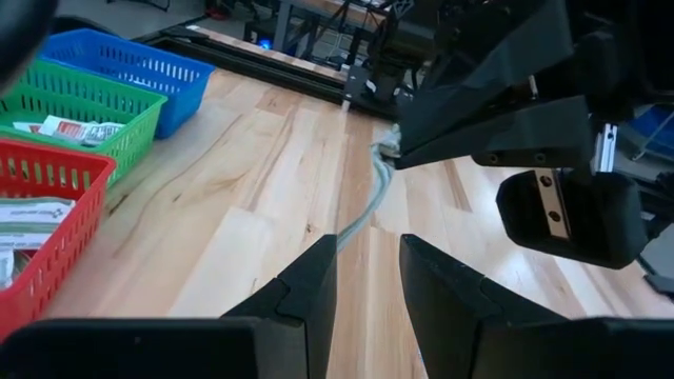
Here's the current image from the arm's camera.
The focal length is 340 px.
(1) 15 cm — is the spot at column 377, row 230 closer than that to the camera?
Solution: No
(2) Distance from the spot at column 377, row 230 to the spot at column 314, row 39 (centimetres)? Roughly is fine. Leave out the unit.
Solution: 264
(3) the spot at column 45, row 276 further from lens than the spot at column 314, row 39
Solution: No
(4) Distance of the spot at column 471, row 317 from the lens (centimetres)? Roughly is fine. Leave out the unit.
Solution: 6
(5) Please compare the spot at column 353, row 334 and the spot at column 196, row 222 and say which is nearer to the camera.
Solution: spot at column 353, row 334
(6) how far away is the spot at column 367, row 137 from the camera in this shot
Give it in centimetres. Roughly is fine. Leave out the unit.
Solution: 50
